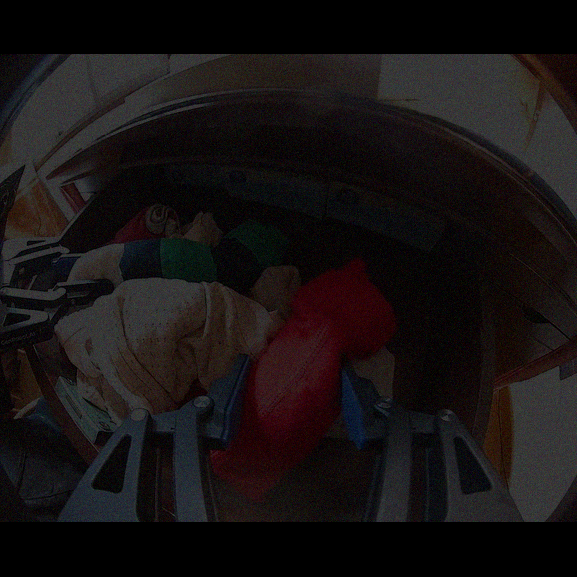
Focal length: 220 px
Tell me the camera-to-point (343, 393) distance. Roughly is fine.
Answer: 9 centimeters
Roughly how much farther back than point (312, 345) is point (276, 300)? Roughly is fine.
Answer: 4 centimeters
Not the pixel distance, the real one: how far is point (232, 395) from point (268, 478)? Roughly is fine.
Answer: 5 centimeters
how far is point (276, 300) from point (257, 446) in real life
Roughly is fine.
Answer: 8 centimeters
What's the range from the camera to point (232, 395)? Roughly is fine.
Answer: 8 centimeters
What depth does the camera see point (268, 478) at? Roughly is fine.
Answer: 8 centimeters
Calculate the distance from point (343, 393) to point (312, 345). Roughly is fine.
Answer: 3 centimeters
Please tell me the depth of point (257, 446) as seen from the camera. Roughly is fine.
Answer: 8 centimeters
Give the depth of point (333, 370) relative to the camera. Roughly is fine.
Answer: 9 centimeters
